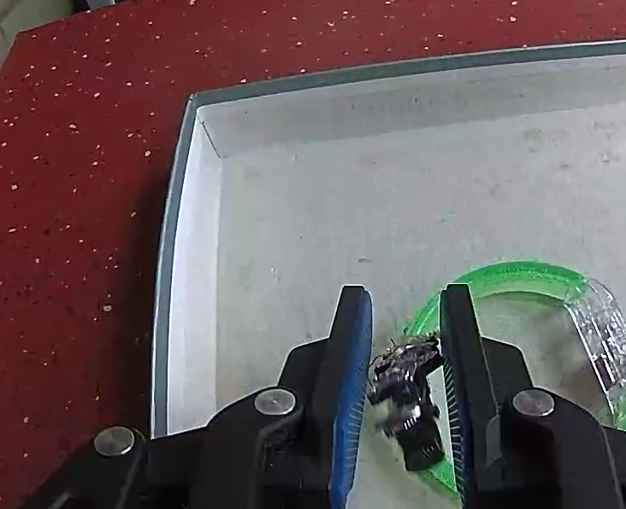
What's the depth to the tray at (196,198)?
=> about 18.2 cm
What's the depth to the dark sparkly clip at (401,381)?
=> about 12.0 cm
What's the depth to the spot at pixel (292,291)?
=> about 17.8 cm
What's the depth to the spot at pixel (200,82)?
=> about 25.1 cm
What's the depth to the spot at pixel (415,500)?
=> about 13.7 cm
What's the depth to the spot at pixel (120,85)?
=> about 26.2 cm
